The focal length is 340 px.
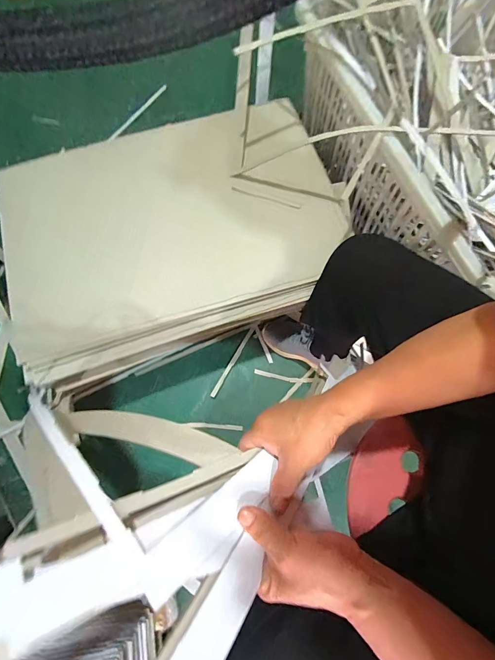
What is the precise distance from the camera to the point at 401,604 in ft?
0.853

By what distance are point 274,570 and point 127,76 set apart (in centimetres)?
147.2

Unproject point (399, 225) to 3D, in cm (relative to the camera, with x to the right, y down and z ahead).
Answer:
(33.5, -22.9, 75.7)

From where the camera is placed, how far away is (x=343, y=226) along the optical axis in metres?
0.782

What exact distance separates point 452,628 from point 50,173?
1.034 meters

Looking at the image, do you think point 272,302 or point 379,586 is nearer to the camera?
point 379,586

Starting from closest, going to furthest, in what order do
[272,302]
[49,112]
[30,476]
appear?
[272,302]
[30,476]
[49,112]

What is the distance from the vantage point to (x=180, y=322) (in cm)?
72.7

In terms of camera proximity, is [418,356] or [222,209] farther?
[222,209]

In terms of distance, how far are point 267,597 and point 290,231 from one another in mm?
706

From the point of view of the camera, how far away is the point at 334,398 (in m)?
0.332

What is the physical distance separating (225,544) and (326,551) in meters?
0.085

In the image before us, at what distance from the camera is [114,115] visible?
4.116ft

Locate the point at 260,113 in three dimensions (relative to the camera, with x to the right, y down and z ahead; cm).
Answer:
(3.4, -55.4, 89.9)

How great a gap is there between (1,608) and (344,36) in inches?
45.68

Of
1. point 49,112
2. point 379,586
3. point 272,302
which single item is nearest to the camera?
point 379,586

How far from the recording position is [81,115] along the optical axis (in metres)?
1.229

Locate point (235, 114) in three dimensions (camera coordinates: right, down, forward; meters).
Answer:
(-0.030, -0.530, 0.868)

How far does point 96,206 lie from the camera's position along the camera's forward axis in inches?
31.91

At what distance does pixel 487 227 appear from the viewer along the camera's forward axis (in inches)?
28.40

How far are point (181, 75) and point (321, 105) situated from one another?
63.1 cm

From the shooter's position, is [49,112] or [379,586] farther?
[49,112]

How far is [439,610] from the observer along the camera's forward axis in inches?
10.65
